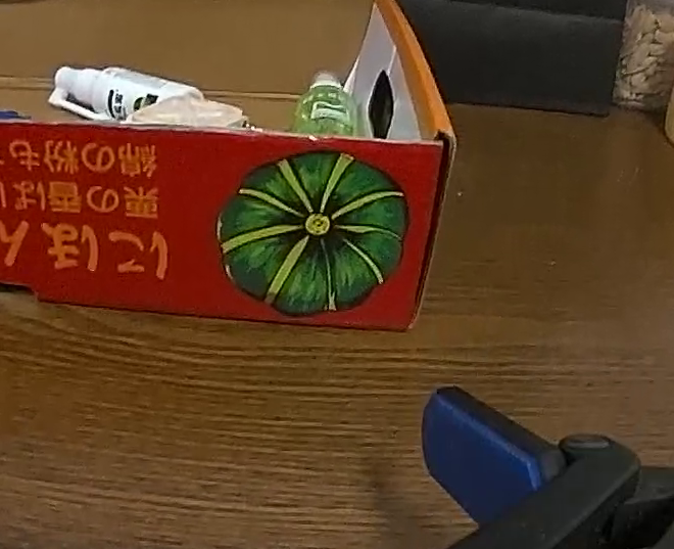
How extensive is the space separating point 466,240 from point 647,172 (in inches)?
6.12

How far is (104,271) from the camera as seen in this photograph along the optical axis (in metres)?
0.247

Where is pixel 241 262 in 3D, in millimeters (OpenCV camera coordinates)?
(-31, -4, 245)

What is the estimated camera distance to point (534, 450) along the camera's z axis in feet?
0.343

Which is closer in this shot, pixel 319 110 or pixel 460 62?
pixel 319 110

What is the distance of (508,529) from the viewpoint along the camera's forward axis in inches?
3.01

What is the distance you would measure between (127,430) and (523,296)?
16.0cm

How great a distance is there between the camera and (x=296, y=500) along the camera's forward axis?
0.646ft

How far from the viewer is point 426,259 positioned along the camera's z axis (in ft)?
0.812

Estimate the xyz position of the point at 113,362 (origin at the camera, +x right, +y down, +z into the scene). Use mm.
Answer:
(-70, 29, 235)

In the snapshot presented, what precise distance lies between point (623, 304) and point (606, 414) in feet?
0.230

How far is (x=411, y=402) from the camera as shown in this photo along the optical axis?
0.769 ft

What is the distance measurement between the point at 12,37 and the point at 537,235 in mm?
327

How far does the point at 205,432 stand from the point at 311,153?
87mm

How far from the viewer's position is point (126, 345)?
0.242m

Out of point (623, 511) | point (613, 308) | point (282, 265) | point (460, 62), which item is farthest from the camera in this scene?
point (460, 62)

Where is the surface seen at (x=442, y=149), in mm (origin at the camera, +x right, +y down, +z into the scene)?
(32, -36, 225)

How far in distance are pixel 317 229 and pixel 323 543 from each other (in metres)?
0.098

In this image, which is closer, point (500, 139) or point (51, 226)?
point (51, 226)

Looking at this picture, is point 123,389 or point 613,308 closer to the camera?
point 123,389

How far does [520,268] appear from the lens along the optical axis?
0.308 m

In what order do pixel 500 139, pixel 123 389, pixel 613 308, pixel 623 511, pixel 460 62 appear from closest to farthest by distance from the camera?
1. pixel 623 511
2. pixel 123 389
3. pixel 613 308
4. pixel 500 139
5. pixel 460 62

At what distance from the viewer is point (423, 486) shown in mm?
205
